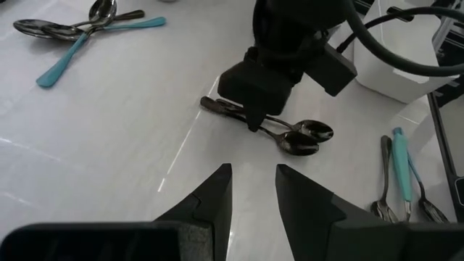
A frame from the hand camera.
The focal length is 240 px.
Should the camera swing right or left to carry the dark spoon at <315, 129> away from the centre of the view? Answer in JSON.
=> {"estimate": "left"}
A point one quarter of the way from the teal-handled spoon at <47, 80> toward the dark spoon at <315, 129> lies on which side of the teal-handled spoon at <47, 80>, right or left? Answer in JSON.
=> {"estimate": "right"}
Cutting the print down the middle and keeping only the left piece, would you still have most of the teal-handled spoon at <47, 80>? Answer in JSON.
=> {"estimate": "yes"}
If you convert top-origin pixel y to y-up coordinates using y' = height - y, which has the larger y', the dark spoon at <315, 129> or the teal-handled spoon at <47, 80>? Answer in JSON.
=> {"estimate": "the teal-handled spoon"}
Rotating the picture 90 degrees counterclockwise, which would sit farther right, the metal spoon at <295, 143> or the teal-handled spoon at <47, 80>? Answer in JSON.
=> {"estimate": "the metal spoon"}
